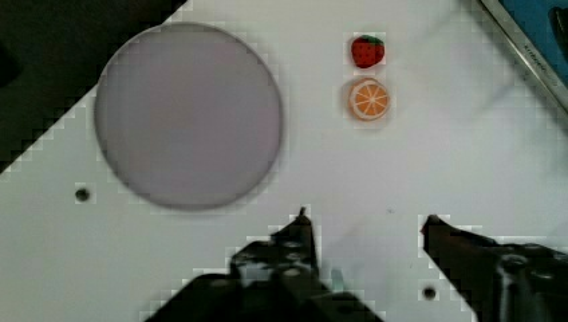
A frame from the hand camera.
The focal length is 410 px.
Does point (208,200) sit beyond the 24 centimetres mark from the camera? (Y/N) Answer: Y
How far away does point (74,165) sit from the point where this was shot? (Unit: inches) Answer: Depth: 21.3 inches.
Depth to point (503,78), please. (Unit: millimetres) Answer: 558 millimetres or so.
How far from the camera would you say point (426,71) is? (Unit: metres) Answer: Roughly 0.557 metres.
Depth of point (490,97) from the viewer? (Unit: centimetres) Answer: The camera is 55.7 centimetres from point (490,97).
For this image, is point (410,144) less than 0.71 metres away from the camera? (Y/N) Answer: Y
